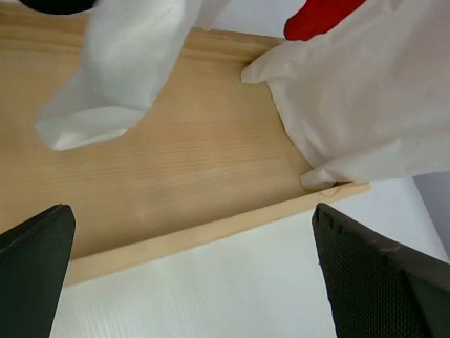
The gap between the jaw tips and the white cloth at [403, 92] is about 16.6 inches.
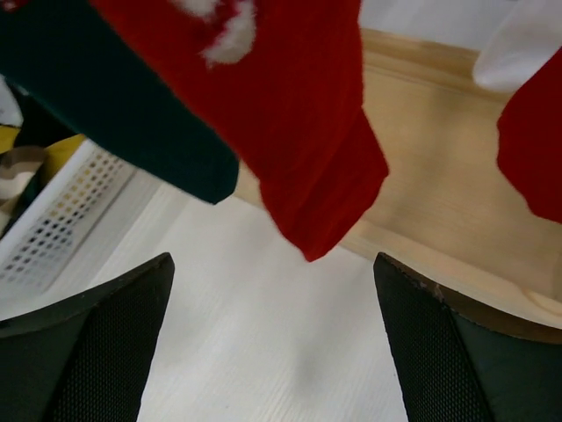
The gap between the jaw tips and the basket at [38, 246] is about 12.0 inches.
